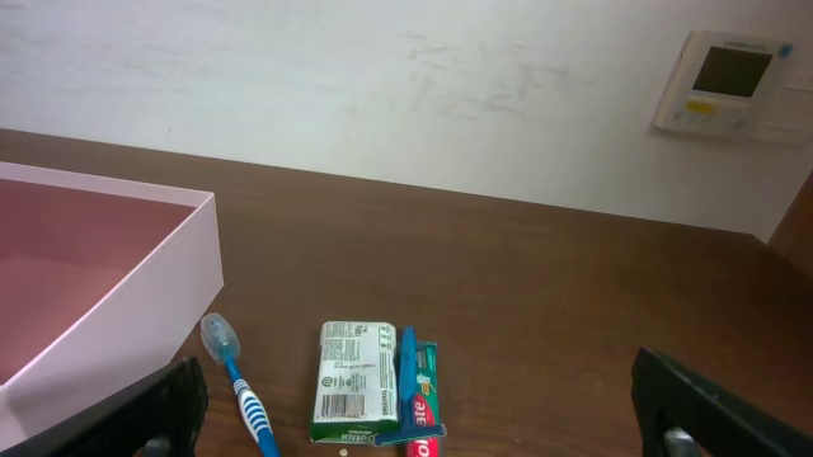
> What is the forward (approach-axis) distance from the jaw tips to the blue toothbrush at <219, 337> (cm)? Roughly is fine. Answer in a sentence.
Along the gripper's pointing direction, the blue toothbrush at <219, 337> lies ahead of the fingertips by 16 centimeters.
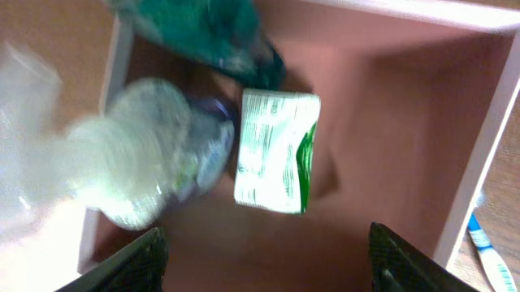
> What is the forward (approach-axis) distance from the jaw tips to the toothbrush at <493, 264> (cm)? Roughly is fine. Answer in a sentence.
Along the gripper's pointing direction, the toothbrush at <493, 264> lies ahead of the fingertips by 6 centimeters.
